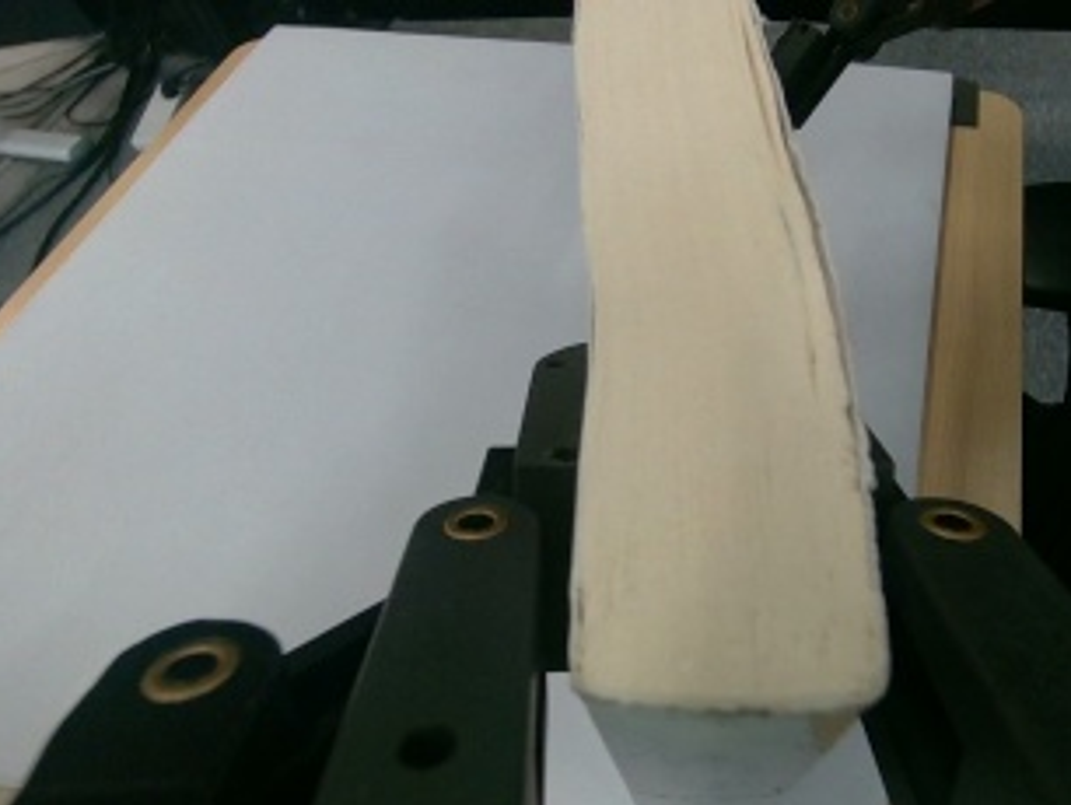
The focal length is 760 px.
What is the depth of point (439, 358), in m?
0.392
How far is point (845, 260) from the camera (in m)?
0.400
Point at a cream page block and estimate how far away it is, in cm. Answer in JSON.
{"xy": [722, 351], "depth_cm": 7.4}
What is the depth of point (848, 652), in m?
0.061
